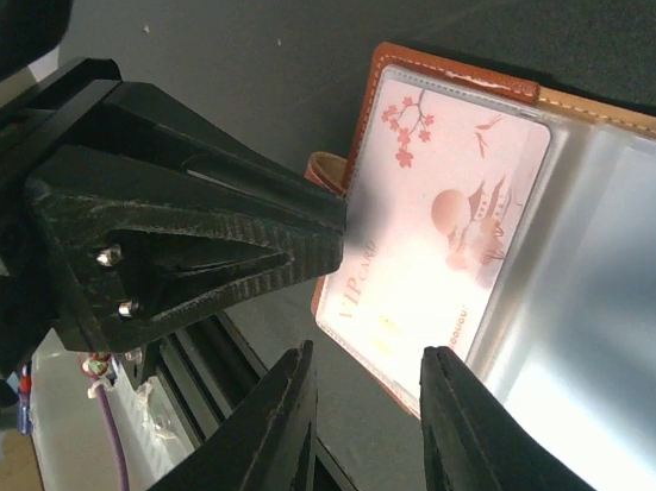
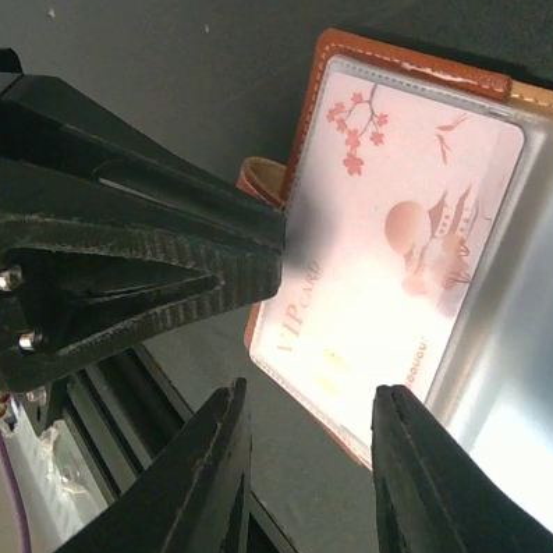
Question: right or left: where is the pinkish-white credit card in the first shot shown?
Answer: right

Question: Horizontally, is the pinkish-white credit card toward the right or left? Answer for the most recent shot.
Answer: right

